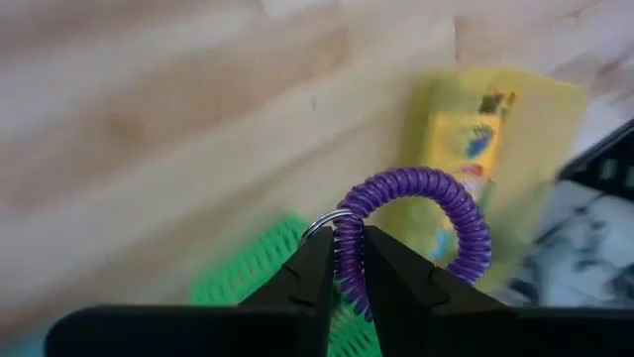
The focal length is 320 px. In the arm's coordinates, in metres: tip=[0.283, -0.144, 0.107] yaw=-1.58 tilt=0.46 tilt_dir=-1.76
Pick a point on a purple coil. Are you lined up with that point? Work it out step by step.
Purple coil: pixel (403, 181)
Going straight down, the gripper lands at: (349, 237)
Gap right in the picture ≈ 0.021 m
Gap up in the picture ≈ 0.016 m
Picture right, in the arm's axes = (cos(yaw), sin(yaw)) = (cos(-1.58), sin(-1.58)) = (-0.009, -1.000)
Picture up, in the arm's axes = (-sin(yaw), cos(yaw)) = (1.000, -0.009)
Move = gap right × picture right + gap up × picture up = 0.021 × (-0.009, -1.000) + 0.016 × (1.000, -0.009) = (0.016, -0.021) m
Goal = tip + move = (0.283, -0.144) + (0.016, -0.021) = (0.299, -0.165) m
Length of the move = √(0.016² + (-0.021)²) = 0.026 m
Lined up (within 0.02 m)? 0.026 ≥ 0.02, so no
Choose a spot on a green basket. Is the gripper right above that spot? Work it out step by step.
Green basket: pixel (264, 253)
Going straight down, the gripper lands at: (349, 237)
Gap right in the picture ≈ -0.006 m
Gap up in the picture ≈ -0.068 m
Picture right, in the arm's axes = (cos(yaw), sin(yaw)) = (cos(-1.58), sin(-1.58)) = (-0.009, -1.000)
Picture up, in the arm's axes = (-sin(yaw), cos(yaw)) = (1.000, -0.009)
Move = gap right × picture right + gap up × picture up = -0.006 × (-0.009, -1.000) + (-0.068) × (1.000, -0.009) = (-0.068, 0.007) m
Goal = tip + move = (0.283, -0.144) + (-0.068, 0.007) = (0.215, -0.137) m
Length of the move = √((-0.068)² + 0.007²) = 0.068 m
Lined up (within 0.02 m)? 0.068 ≥ 0.02, so no
